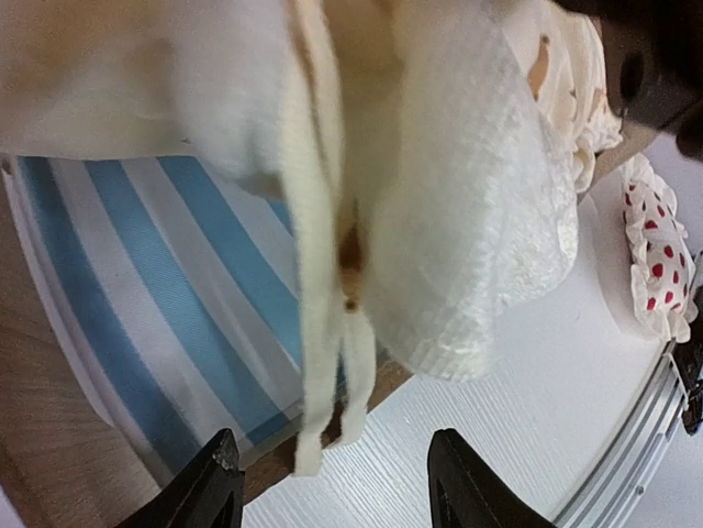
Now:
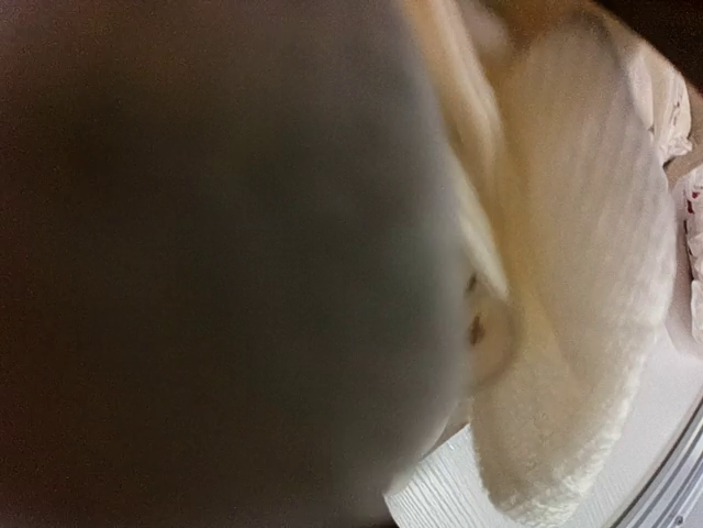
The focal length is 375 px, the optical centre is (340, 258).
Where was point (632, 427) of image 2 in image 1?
[582, 402]
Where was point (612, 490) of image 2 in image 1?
[569, 461]
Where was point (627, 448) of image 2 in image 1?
[580, 421]
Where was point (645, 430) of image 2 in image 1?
[596, 405]
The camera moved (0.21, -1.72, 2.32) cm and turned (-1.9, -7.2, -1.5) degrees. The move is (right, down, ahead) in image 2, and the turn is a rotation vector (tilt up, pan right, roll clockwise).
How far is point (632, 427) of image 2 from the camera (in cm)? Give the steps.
In image 1: (582, 402)
Lens distortion: too large to triangulate
Estimated depth ≈ 25.7 cm
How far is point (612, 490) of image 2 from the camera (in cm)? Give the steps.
In image 1: (569, 461)
Lens distortion: too large to triangulate
Estimated depth ≈ 23.7 cm
